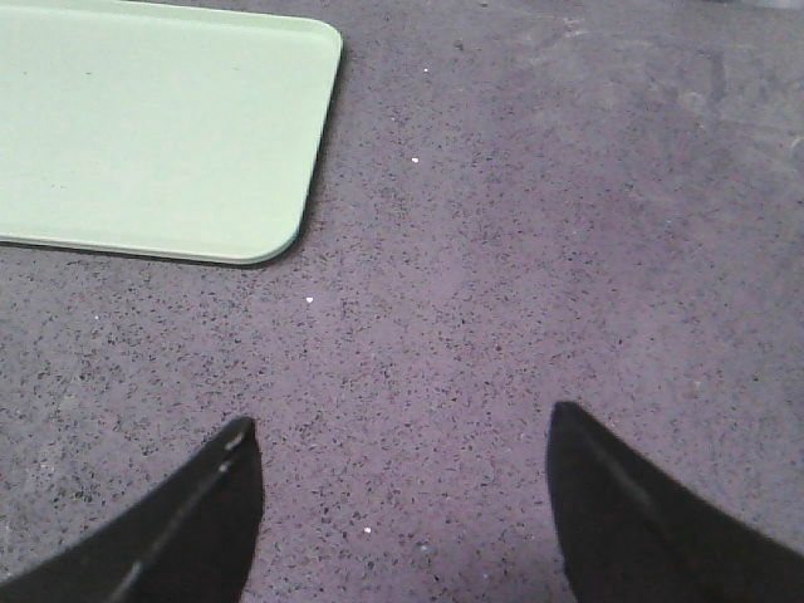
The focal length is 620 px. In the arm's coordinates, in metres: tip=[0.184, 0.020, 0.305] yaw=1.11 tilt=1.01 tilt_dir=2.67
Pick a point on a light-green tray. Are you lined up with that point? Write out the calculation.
Light-green tray: at (160, 126)
Where the gripper would land if lowered vertically: below the picture
Offset right in the picture ≈ -0.178 m
Offset up in the picture ≈ 0.328 m
Picture right, in the arm's axes = (cos(yaw), sin(yaw)) = (cos(1.11), sin(1.11)) = (0.445, 0.896)
Picture up, in the arm's axes = (-sin(yaw), cos(yaw)) = (-0.896, 0.445)
Move = offset right · picture right + offset up · picture up = -0.178 · (0.445, 0.896) + 0.328 · (-0.896, 0.445) = (-0.373, -0.014) m
Target = tip + move = (0.184, 0.020) + (-0.373, -0.014) = (-0.189, 0.006) m
Length of the move = √((-0.373)² + (-0.014)²) = 0.373 m
Lined up (within 0.02 m)? 0.373 ≥ 0.02, so no
